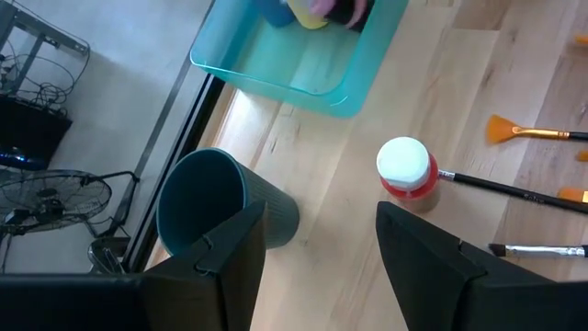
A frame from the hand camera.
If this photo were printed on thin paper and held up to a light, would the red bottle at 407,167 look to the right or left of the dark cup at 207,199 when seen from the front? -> right
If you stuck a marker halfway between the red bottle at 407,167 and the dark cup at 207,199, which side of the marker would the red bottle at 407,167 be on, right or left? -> right
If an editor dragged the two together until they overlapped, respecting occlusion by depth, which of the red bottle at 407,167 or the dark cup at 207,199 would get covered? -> the dark cup
